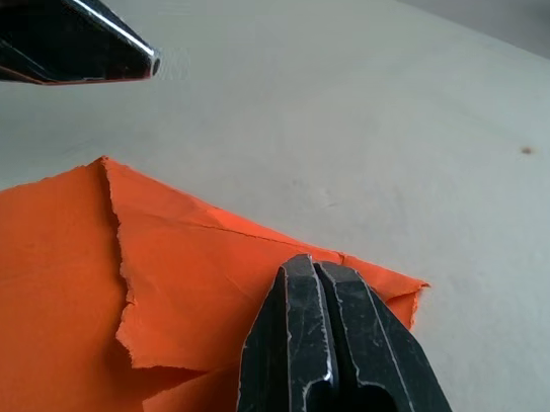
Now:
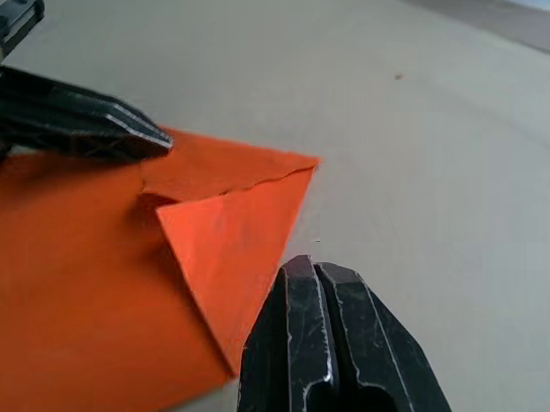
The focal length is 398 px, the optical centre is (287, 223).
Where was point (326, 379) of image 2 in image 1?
on the gripper
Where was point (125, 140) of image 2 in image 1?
moved
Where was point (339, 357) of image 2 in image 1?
on the gripper
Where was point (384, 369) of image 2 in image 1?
on the gripper
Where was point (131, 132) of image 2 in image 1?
moved
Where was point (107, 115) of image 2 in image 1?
moved
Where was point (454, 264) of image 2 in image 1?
out of view
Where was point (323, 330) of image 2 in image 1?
on the gripper
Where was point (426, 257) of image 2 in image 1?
out of view
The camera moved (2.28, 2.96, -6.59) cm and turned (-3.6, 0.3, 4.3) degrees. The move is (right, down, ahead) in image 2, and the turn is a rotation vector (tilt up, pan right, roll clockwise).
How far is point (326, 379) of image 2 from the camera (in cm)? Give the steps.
In image 1: it moves with the camera, so can't triangulate
Depth by eye ≈ 5.8 cm
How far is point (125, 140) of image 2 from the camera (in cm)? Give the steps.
In image 1: it moved, so can't triangulate
Depth by eye ≈ 17.3 cm
